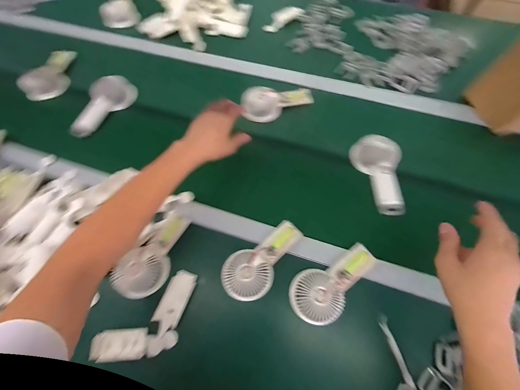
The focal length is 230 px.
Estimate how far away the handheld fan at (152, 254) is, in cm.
44.0
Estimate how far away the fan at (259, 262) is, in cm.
42.7
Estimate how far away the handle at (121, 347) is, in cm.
39.7
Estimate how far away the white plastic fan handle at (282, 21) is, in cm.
72.0
